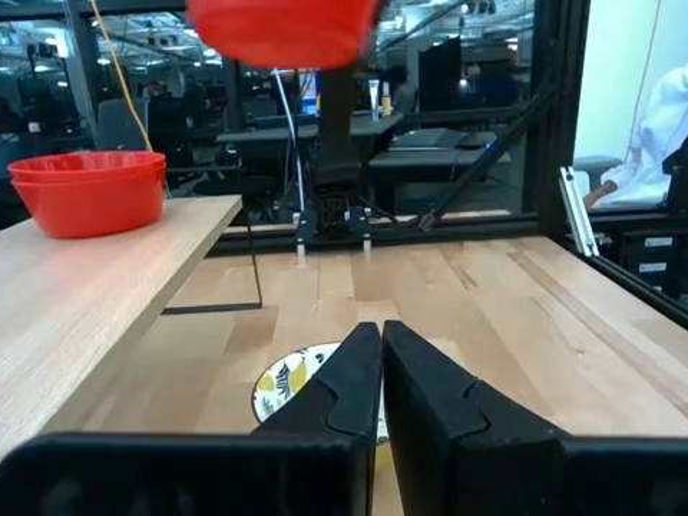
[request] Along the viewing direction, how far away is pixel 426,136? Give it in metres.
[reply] about 1.54 metres
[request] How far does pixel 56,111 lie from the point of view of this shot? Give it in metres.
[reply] about 3.10 metres
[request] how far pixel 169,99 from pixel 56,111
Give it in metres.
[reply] about 0.79 metres
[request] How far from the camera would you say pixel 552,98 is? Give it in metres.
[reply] about 0.73 metres
